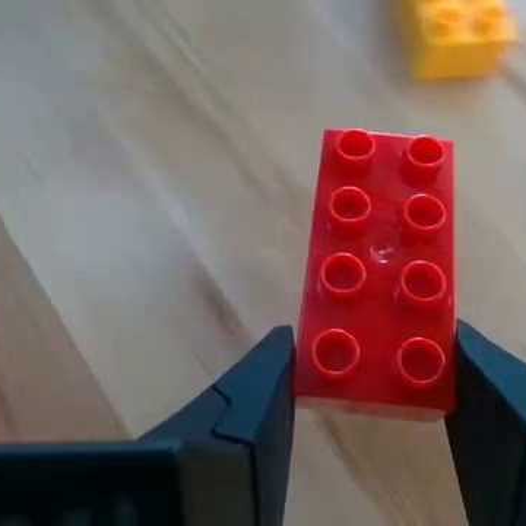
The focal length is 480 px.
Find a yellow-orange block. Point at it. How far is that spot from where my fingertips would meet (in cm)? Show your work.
Where the fingertips would meet: at (362, 345), depth ~ 10.9 cm
Yellow-orange block: at (459, 31), depth ~ 16.8 cm
Forward = object depth - fingertip depth = 16.8 - 10.9 = 5.9 cm
Right of the fingertips ~ 4.0 cm
Down from the fingertips ~ -10.2 cm
Straight-line distance = sqrt(forward**2 + right**2 + down**2) = sqrt(5.9**2 + 4.0**2 + (-10.2)**2) = 12.4 cm
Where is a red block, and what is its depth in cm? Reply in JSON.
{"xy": [374, 363], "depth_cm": 8.7}
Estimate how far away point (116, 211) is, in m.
0.154
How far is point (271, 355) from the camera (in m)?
0.088
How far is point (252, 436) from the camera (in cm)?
6.4
